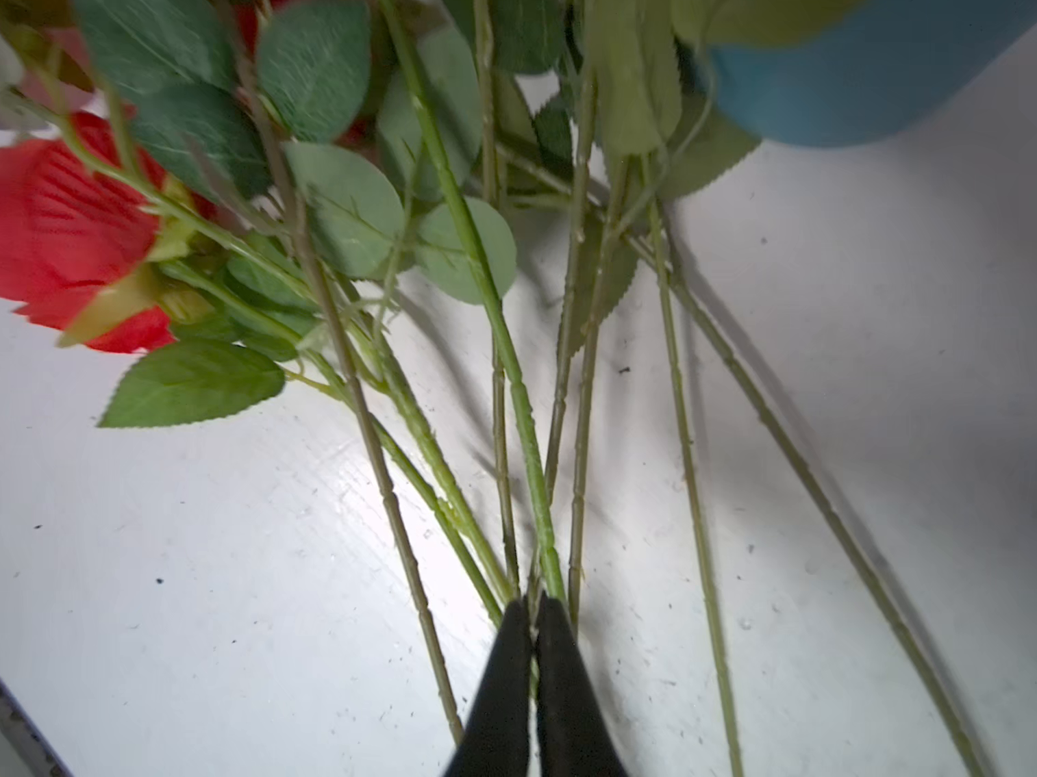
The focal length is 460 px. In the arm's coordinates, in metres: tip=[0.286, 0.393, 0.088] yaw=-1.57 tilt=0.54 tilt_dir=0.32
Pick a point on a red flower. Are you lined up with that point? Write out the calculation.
Red flower: at (40, 231)
Spot straight below the gripper: (558, 541)
Error right in the image ≈ -0.159 m
Error up in the image ≈ 0.091 m
Image right, in the arm's axes = (cos(yaw), sin(yaw)) = (cos(-1.57), sin(-1.57)) = (0.001, -1.000)
Image up, in the arm's axes = (-sin(yaw), cos(yaw)) = (1.000, 0.001)
Move = error right × image right + error up × image up = -0.159 × (0.001, -1.000) + 0.091 × (1.000, 0.001) = (0.091, 0.159) m
Target = tip + move = (0.286, 0.393) + (0.091, 0.159) = (0.377, 0.552) m
Distance to move = √(0.091² + 0.159²) = 0.183 m
Lined up (within 0.02 m)? 0.183 ≥ 0.02, so no
